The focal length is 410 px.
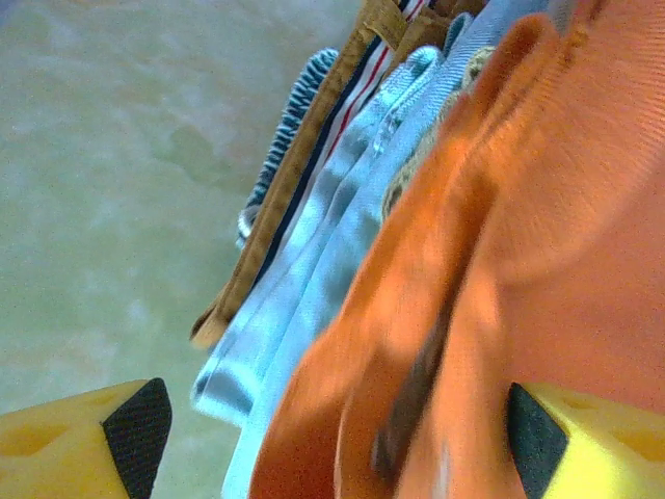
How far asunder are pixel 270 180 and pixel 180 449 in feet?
0.56

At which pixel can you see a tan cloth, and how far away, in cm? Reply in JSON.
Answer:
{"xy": [281, 198], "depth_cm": 18.2}

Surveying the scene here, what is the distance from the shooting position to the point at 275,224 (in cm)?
18.2

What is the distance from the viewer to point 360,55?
17.4cm

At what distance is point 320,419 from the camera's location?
0.12 m

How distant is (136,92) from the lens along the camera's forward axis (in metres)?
0.24

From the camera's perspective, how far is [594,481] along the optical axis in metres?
0.07

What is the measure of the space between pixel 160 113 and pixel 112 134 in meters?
0.03

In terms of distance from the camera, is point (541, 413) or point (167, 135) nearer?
point (541, 413)

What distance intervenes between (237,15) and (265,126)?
75mm

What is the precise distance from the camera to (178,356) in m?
0.24

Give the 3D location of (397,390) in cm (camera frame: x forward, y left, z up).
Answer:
(10.9, -1.7, -3.8)

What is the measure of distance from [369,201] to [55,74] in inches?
7.68

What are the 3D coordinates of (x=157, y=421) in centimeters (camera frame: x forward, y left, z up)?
(8.8, 3.8, -3.7)

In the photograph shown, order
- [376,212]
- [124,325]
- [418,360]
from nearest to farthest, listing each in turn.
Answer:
[418,360], [376,212], [124,325]

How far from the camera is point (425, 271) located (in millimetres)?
107

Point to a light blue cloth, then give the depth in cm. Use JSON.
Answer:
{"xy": [333, 250], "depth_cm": 16.2}

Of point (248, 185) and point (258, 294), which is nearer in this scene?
point (258, 294)

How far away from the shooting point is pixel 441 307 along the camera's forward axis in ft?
0.35
